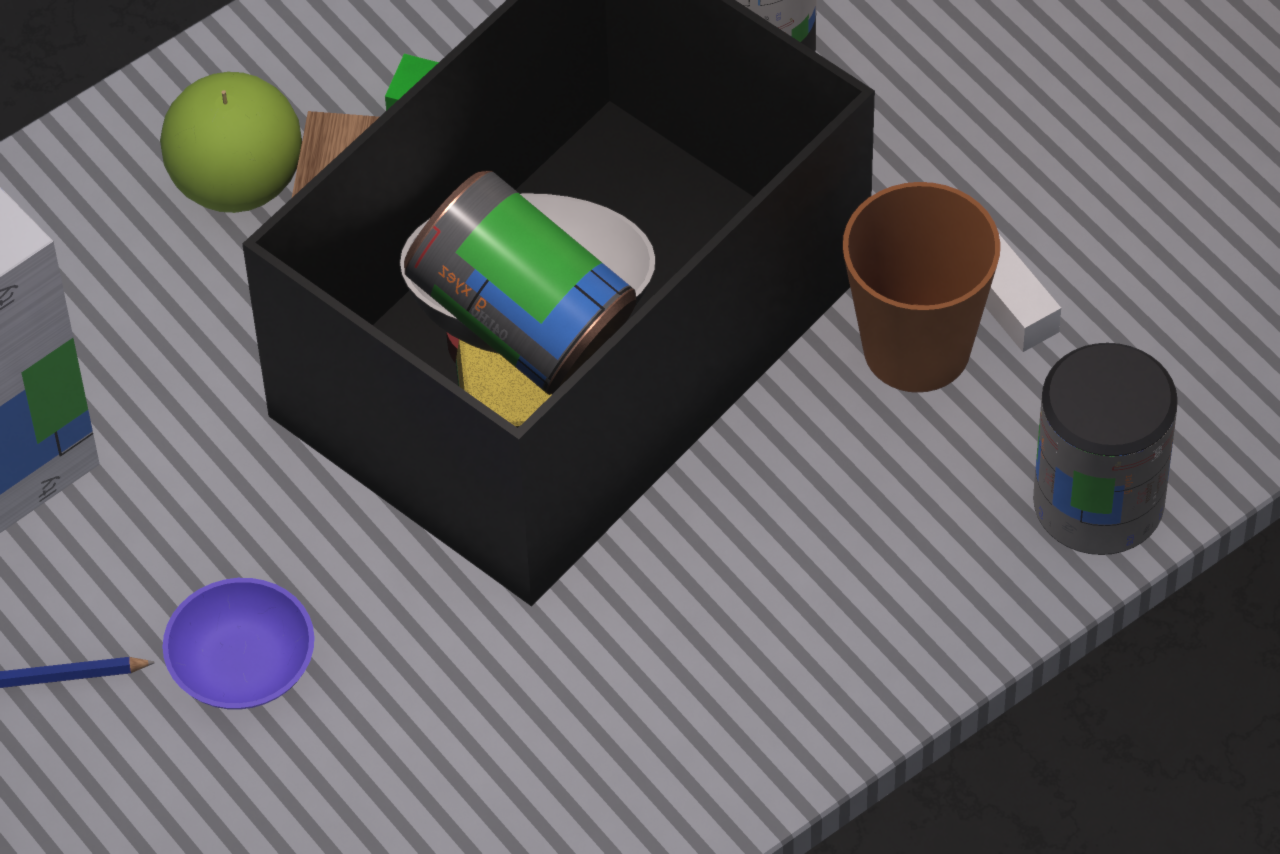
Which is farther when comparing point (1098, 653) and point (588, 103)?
point (1098, 653)

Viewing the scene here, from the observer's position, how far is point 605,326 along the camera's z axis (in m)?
2.628

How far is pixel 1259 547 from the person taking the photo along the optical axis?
3573mm

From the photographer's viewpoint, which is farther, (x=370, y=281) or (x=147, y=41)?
(x=147, y=41)

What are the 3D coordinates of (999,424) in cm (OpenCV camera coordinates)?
(20.5, -0.1, 279.1)

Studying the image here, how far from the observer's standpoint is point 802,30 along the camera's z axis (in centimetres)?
288.9

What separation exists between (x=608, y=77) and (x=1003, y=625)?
42.8cm

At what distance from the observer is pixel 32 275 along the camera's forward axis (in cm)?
261.4

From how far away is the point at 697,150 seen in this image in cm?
288.8

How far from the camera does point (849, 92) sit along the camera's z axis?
107.15 inches

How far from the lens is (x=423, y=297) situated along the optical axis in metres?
2.720

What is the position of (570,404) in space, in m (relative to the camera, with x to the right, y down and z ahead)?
(-0.037, -0.012, 2.618)

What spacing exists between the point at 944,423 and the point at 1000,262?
10.4 centimetres

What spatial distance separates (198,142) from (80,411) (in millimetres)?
190

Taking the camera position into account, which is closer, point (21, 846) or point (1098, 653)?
point (21, 846)

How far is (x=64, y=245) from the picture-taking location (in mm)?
2875

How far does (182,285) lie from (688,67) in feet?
1.056
